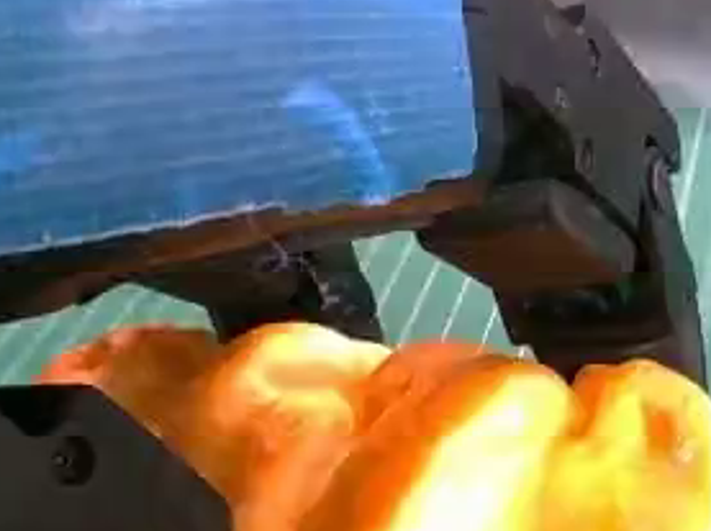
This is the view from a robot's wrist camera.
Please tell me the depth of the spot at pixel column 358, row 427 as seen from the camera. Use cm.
12.0cm
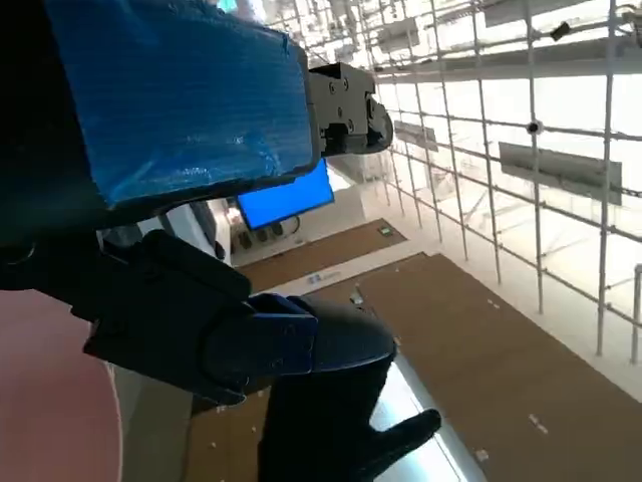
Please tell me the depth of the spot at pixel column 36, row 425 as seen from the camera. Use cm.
30.9cm
